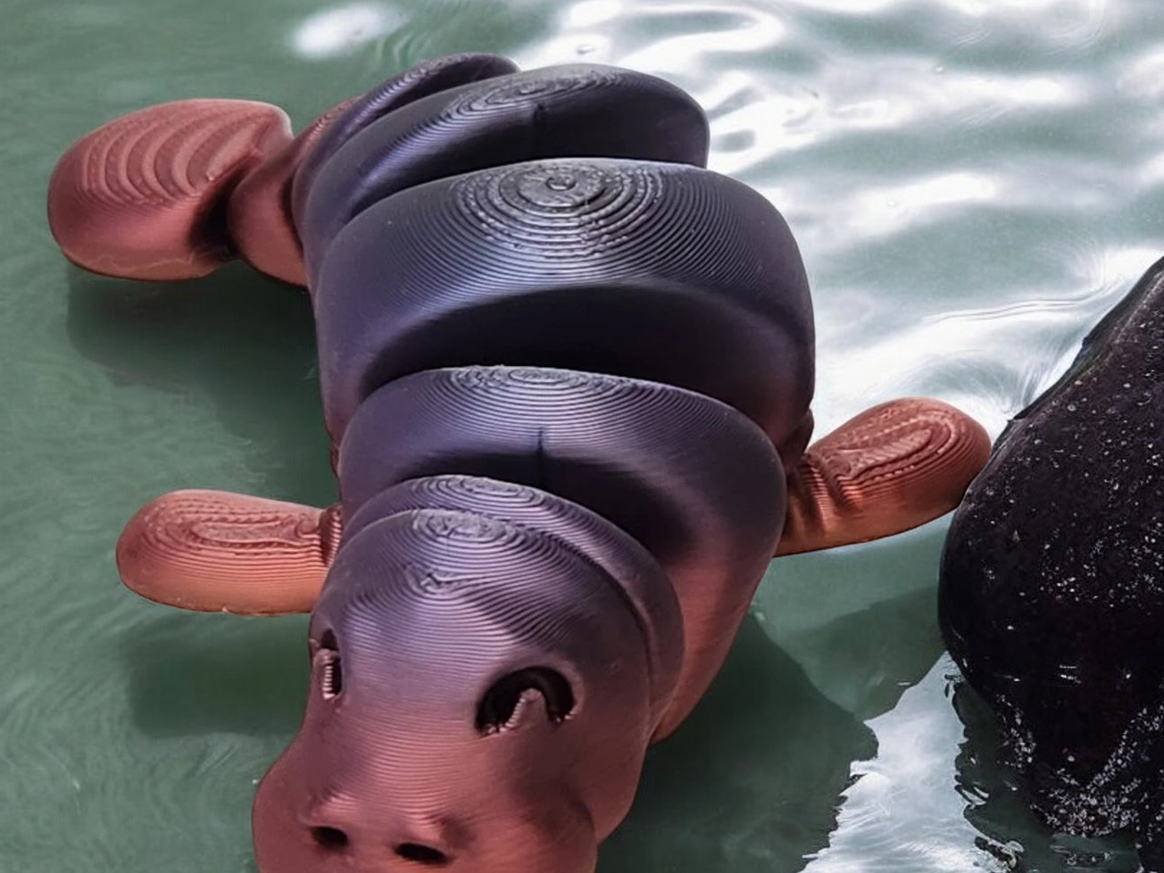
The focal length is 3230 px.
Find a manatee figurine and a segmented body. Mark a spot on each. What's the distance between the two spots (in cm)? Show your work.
Manatee figurine: pixel (494, 461), depth ≈ 40.1 cm
Segmented body: pixel (561, 335), depth ≈ 41.3 cm
Difference across the image ≈ 1.8 cm
Depth difference = 41.3 - 40.1 = 1.2 cm
Straight-line distance = sqrt(difference across the image^2 + depth difference^2) = sqrt(1.8^2 + 1.2^2) = 2.2 cm
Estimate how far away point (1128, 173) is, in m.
0.536
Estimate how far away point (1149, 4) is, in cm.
57.2
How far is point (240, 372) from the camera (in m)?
0.510
